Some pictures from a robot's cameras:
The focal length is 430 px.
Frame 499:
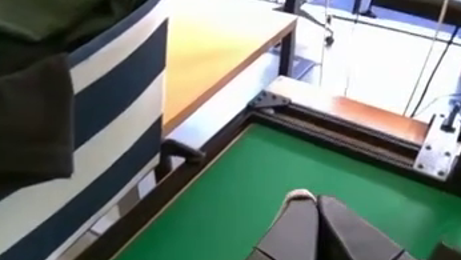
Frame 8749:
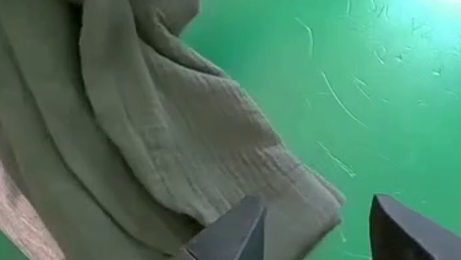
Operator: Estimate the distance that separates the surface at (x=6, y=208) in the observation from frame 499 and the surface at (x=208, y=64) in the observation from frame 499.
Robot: About 575 mm.
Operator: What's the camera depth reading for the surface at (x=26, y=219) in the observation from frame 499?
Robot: 405 mm or so.
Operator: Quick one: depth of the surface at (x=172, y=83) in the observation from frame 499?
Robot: I'd say 820 mm.
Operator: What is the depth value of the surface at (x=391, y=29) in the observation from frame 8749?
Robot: 458 mm.
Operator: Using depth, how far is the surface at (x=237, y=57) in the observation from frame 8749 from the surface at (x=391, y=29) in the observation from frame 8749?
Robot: It's about 176 mm.
